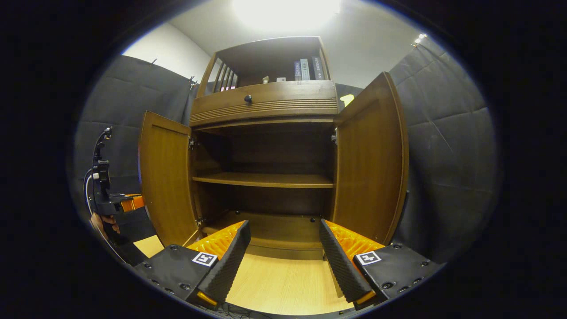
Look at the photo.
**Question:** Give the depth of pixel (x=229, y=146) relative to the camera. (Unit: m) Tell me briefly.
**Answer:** Pixel (x=229, y=146) has a depth from the camera of 0.79m.

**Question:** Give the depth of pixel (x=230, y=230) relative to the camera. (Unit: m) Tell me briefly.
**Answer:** Pixel (x=230, y=230) has a depth from the camera of 0.12m.

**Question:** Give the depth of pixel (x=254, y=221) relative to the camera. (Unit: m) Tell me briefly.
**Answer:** Pixel (x=254, y=221) has a depth from the camera of 0.67m.

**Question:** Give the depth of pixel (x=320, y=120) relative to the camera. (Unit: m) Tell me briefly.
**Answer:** Pixel (x=320, y=120) has a depth from the camera of 0.40m.

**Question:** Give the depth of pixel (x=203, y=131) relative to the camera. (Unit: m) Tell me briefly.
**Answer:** Pixel (x=203, y=131) has a depth from the camera of 0.52m.

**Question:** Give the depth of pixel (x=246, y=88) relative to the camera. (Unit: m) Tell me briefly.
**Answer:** Pixel (x=246, y=88) has a depth from the camera of 0.43m.

